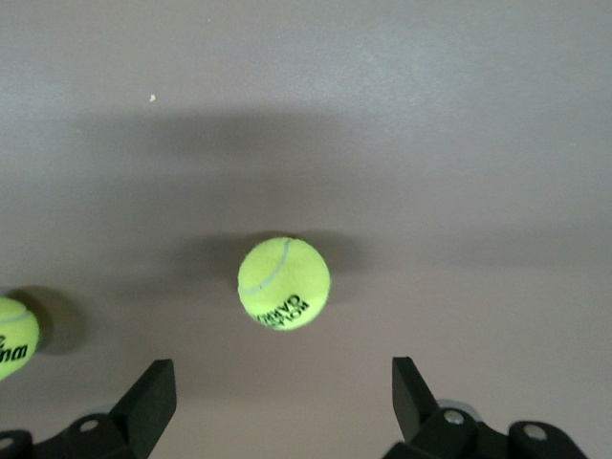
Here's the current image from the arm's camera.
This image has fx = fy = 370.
Prompt: Compute the left/right, up/down and forward/back components of the move to the yellow-green tennis ball @ (283, 274), in the hand frame. Write numbers in words.
Response: left by zero inches, up by one inch and forward by four inches

